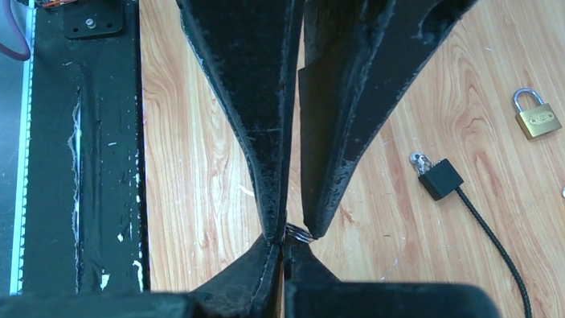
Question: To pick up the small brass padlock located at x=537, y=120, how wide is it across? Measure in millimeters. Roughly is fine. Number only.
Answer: 38

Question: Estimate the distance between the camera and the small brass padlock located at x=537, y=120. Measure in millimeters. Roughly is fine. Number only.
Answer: 371

